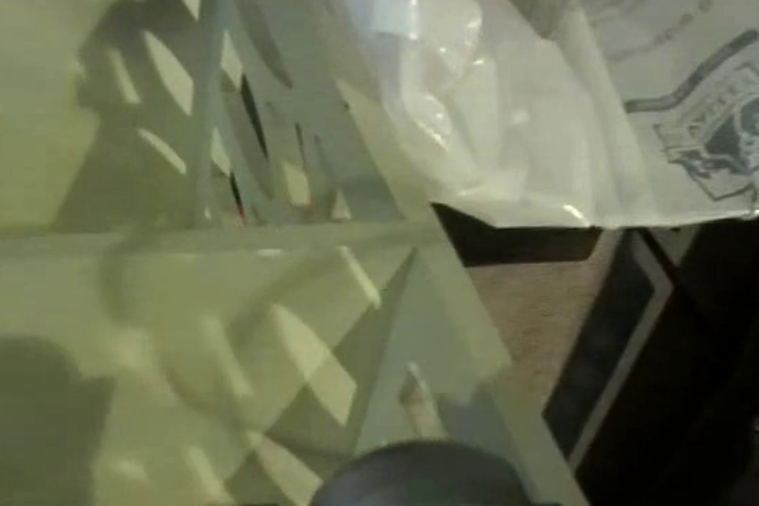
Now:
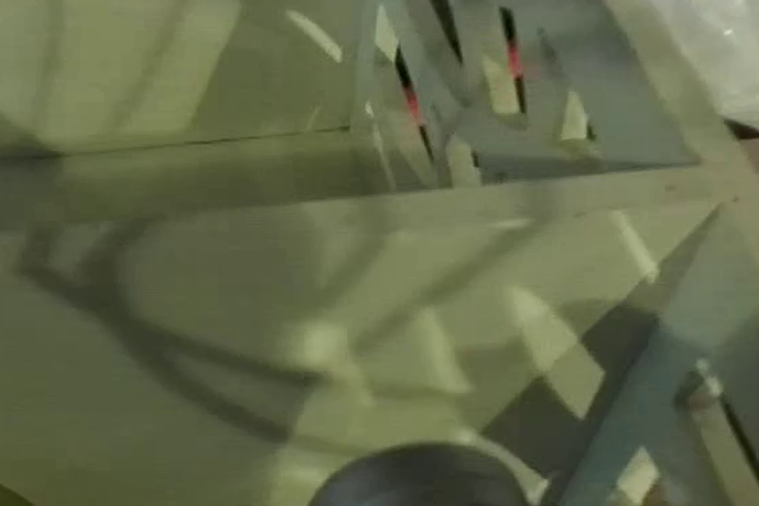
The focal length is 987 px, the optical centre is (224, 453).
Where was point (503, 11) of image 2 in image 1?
[296, 126]
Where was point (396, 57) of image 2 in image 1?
[229, 172]
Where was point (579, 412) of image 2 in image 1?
[341, 418]
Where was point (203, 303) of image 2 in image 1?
[39, 304]
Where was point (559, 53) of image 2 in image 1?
[326, 152]
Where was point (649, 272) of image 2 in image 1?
[374, 299]
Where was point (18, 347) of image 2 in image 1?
out of view
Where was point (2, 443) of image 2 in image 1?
out of view
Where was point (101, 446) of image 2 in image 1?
out of view
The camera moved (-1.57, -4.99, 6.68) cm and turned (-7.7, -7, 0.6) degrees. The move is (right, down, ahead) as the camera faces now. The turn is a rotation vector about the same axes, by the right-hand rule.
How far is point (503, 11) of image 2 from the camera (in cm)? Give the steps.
Match in image 1: (296, 126)
Lens distortion: small
With the camera's turn undone = (296, 126) rotated by (7.7, 7, -0.6) degrees = (422, -38)
Shift in x = 422 - 503 = -81 px
Pixels from centre = 422 - 224 = 198 px
Depth = (focal length × move right - pixels from centre × move ahead) / shift = (987 × (-1.57) - 198 × 6.68) / (-81) = (-1549.59 - 1322.64) / (-81) = -2872.23 / (-81) = 35.5 cm
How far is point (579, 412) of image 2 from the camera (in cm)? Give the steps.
Match in image 1: (341, 418)
Lens distortion: small
With the camera's turn undone = (341, 418) rotated by (7.7, 7, -0.6) degrees = (467, 279)
Shift in y = 279 - 412 = -133 px
Pixels from centre = 279 - 453 = -174 px
Depth = (focal length × move down - pixels from centre × move ahead) / shift = (987 × (-4.99) - (-174) × 6.68) / (-133) = (-4925.13 - (-1162.32)) / (-133) = -3762.81 / (-133) = 28.3 cm
